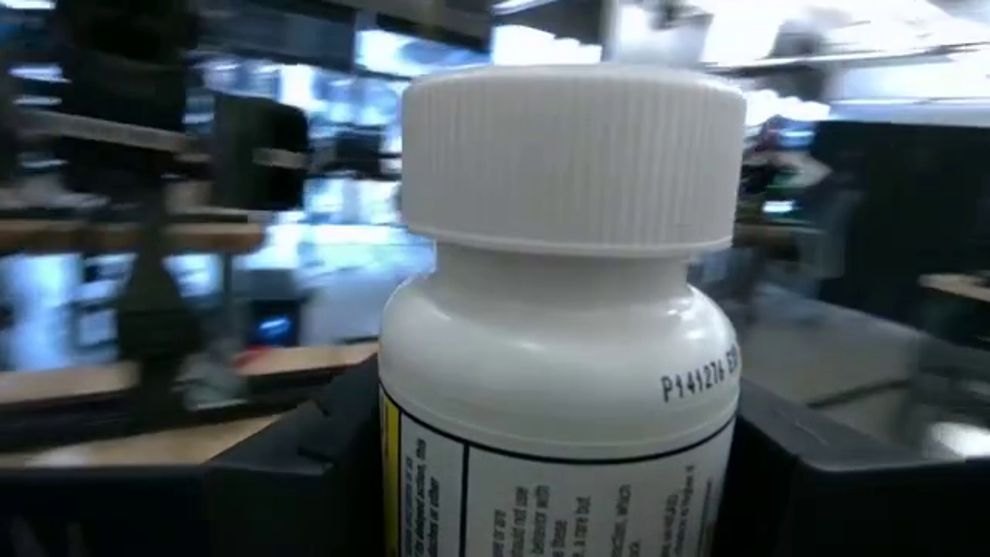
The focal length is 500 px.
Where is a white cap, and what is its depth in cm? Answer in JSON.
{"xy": [573, 160], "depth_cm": 5.2}
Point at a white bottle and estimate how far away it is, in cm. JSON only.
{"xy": [559, 362], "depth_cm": 5.4}
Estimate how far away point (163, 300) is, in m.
0.509
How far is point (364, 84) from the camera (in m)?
4.584
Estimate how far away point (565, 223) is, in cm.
5.4
